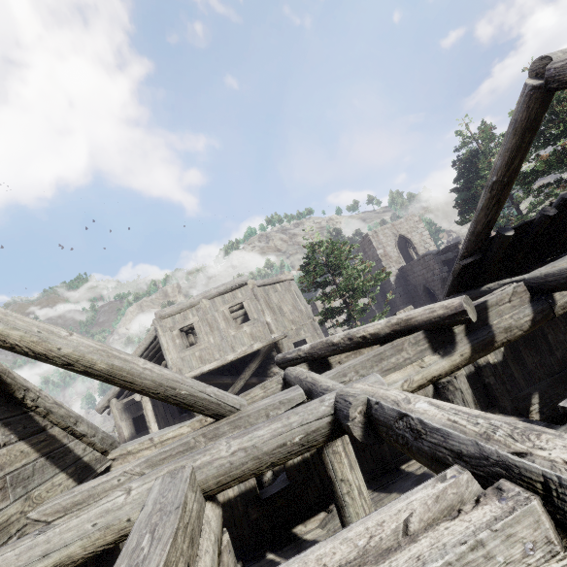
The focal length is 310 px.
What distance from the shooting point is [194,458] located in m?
3.16

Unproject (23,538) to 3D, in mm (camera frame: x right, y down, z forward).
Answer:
(-2457, 2412, 2876)

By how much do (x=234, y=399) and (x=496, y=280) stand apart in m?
7.70

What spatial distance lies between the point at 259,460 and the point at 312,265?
55.7 feet

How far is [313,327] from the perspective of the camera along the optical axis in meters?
16.3

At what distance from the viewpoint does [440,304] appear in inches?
208

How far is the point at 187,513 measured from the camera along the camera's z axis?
2356mm

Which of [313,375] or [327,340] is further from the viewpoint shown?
[327,340]

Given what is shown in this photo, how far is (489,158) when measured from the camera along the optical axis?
2211 centimetres

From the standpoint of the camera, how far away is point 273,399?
4.88 meters

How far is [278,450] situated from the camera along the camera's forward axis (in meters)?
3.15

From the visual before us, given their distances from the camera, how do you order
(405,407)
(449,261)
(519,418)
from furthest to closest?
(449,261) > (519,418) > (405,407)

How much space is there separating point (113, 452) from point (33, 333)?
13.8ft

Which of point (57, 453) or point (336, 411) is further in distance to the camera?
point (57, 453)

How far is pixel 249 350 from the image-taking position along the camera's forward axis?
43.8ft

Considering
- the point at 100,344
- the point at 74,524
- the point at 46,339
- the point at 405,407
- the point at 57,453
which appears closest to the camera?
the point at 405,407

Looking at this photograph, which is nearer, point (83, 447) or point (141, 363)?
point (141, 363)

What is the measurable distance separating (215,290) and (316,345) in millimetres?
7830

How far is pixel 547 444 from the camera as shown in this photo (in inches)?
49.9

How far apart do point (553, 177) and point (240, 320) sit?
72821 mm

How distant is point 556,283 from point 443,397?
9.11 feet

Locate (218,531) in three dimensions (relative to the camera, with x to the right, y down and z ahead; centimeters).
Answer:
(-61, 234, 292)

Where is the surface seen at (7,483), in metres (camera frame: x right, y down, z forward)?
(-3.61, 2.62, 3.97)
